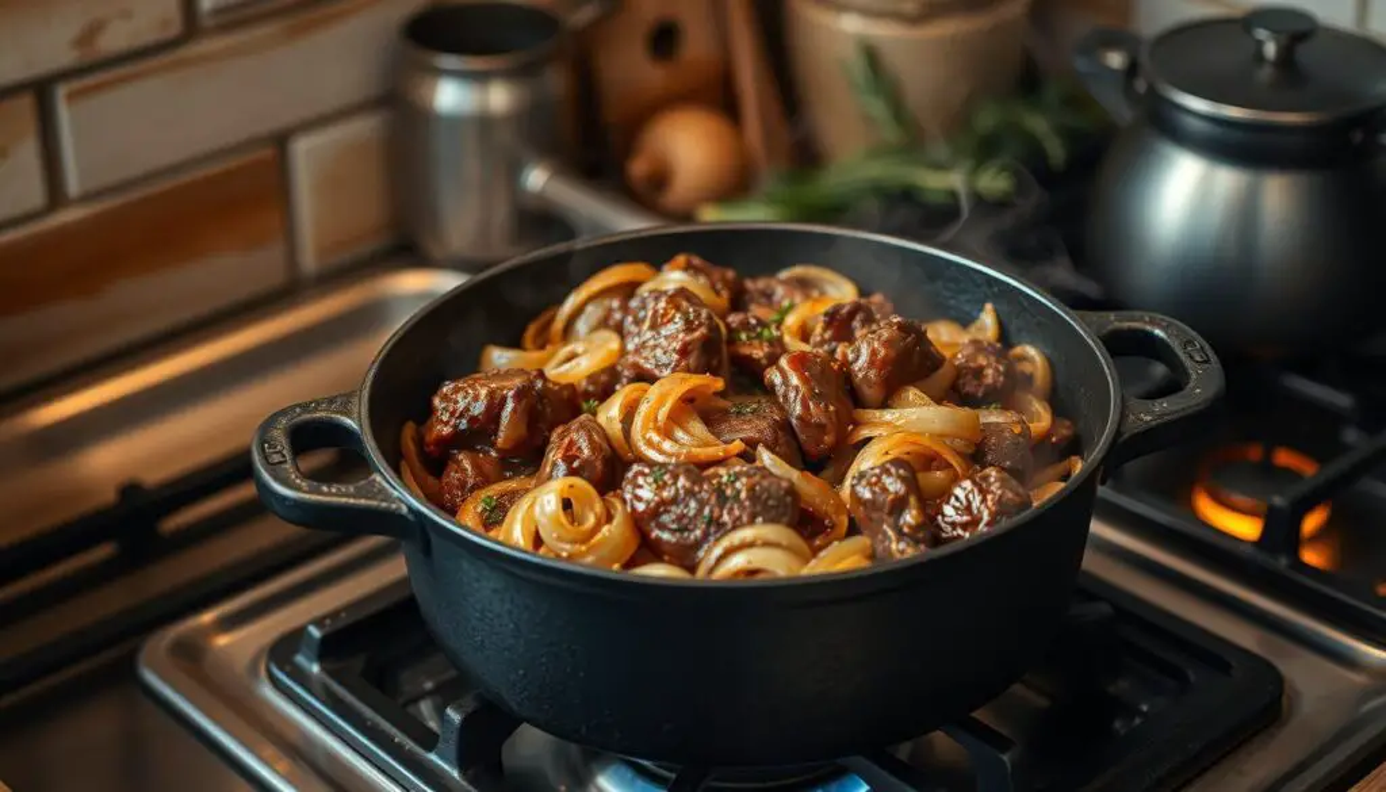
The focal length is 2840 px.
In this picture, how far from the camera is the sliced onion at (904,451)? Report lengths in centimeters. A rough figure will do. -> Roughly 103cm.
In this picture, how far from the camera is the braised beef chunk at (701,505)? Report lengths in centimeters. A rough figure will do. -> Roughly 98cm.
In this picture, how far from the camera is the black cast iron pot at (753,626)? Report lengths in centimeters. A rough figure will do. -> Roughly 93cm.
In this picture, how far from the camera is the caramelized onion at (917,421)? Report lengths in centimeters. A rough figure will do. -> Roughly 105cm.
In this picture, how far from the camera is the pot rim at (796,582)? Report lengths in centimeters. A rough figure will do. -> Roughly 91cm.
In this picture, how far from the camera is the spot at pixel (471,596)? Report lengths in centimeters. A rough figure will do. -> Roughly 97cm.
